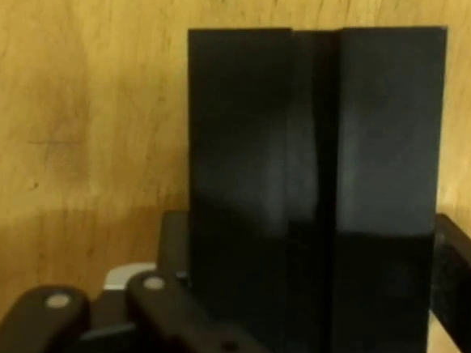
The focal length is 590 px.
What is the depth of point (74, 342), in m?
0.108
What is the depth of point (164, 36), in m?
0.182
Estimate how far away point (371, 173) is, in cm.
14.9
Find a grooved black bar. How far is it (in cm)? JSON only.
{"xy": [393, 57], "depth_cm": 14.5}
